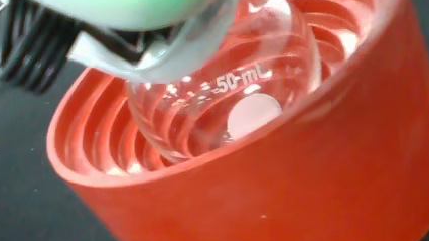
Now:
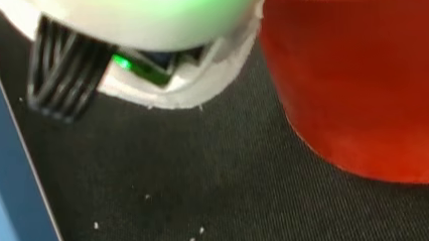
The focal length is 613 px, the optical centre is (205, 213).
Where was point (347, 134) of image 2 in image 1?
out of view
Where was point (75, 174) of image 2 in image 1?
out of view
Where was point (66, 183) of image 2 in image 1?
out of view
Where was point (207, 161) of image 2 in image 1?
out of view
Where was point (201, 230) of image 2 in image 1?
out of view
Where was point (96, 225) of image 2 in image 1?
out of view
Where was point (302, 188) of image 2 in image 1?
out of view
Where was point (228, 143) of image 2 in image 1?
out of view
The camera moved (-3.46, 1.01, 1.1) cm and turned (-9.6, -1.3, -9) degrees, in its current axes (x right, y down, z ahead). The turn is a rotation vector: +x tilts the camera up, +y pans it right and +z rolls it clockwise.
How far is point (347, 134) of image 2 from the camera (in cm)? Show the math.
In image 1: out of view, so can't triangulate
Estimated depth: about 13.8 cm
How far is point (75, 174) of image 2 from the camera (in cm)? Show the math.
In image 1: out of view, so can't triangulate
Estimated depth: about 19.0 cm
